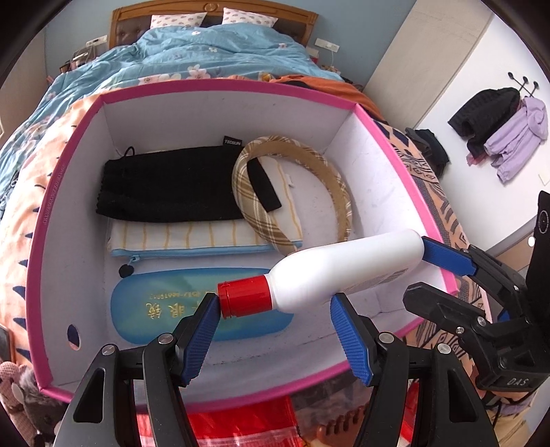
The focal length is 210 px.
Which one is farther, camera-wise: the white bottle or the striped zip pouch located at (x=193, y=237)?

The striped zip pouch

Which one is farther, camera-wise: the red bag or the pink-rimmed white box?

The pink-rimmed white box

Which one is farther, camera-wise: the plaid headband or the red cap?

The plaid headband

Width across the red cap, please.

1.1 inches

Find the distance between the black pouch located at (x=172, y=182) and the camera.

6.9 inches

